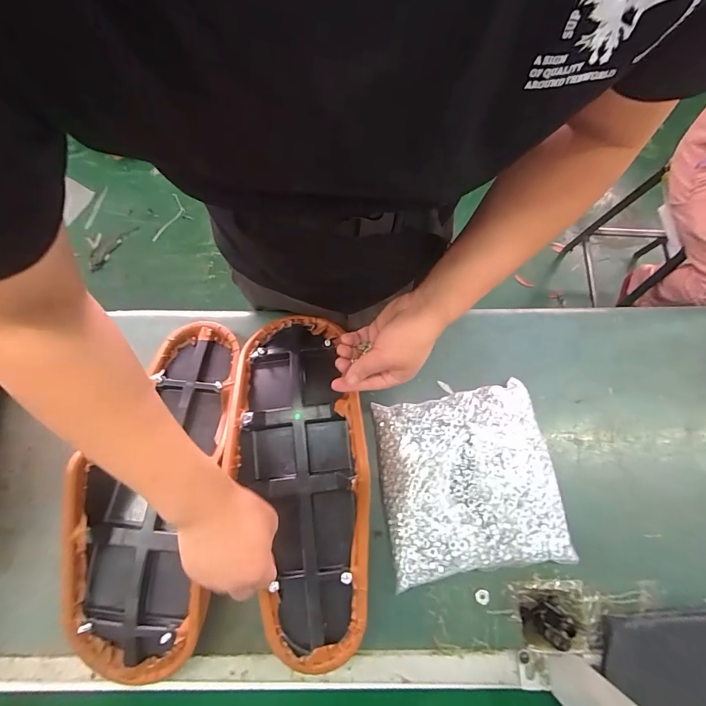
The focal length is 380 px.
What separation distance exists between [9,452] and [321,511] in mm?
500

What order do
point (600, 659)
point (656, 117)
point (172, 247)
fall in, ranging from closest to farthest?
point (656, 117) < point (600, 659) < point (172, 247)

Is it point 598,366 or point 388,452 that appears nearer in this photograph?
point 388,452

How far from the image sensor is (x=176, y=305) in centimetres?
150.8

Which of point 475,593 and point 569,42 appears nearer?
point 569,42

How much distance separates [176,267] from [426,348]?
1457 mm

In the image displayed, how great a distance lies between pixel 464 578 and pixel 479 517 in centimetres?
9.1

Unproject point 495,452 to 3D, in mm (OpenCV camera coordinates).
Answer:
(199, 140, 518)

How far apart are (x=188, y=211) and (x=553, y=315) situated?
1.55m

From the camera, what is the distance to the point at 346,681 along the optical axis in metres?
0.48

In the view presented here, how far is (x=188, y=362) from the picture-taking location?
0.58 m

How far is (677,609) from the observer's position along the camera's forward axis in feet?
1.61

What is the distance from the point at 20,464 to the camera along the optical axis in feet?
1.91

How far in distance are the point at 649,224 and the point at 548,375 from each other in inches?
46.51

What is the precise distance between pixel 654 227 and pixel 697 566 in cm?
128.8

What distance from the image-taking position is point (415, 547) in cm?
49.3

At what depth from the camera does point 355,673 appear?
1.574ft

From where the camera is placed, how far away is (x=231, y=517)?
36.6 cm

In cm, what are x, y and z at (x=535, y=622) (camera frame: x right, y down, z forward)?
(25.4, 37.6, 51.3)

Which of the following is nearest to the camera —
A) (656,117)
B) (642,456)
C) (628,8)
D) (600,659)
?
(628,8)

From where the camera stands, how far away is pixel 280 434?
0.55 metres

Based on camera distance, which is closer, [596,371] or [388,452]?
[388,452]

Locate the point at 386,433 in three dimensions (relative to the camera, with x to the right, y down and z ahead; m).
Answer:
(0.051, 0.120, 0.554)
